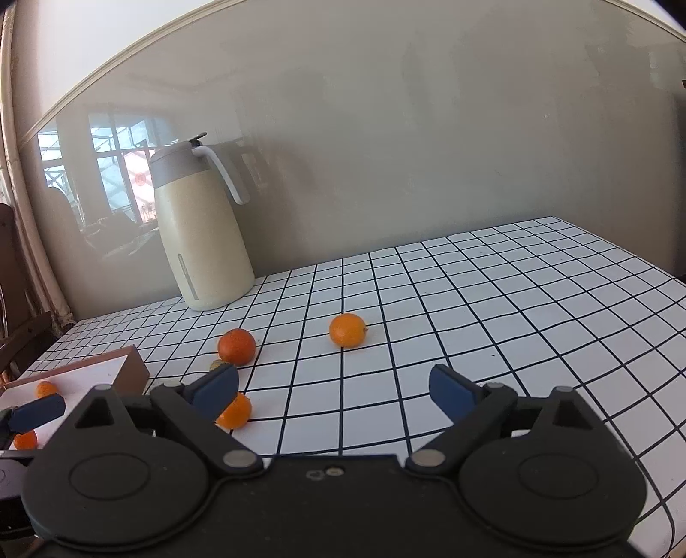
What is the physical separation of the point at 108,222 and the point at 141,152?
18.5cm

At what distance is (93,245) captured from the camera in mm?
601

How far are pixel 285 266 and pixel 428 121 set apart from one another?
376mm

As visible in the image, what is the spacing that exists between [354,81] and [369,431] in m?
0.524

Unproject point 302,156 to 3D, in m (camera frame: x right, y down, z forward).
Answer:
(-0.060, -0.237, 0.523)

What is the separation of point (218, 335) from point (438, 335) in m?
0.283

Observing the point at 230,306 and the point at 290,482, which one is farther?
the point at 230,306

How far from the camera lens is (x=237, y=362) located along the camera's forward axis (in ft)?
1.045

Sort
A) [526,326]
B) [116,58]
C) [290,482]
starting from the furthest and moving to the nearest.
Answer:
[116,58] → [526,326] → [290,482]

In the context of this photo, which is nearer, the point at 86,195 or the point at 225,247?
the point at 225,247

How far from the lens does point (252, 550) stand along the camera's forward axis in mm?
35

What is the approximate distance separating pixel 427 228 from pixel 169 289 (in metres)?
0.545

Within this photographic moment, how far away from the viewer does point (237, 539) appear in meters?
0.036

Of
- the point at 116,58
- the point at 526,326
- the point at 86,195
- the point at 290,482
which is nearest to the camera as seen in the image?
the point at 290,482

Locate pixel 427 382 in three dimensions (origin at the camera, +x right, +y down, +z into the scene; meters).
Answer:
(0.074, 0.072, 0.244)

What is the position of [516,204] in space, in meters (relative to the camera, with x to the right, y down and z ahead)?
(0.346, -0.168, 0.530)

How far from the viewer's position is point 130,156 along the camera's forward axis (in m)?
0.522

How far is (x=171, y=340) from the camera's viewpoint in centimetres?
43.2

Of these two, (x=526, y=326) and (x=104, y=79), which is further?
(x=104, y=79)

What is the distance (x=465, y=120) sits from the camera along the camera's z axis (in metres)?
0.479

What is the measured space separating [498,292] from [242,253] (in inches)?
15.28

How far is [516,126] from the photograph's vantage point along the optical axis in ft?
1.544

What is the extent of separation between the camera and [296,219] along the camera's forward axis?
0.567 meters
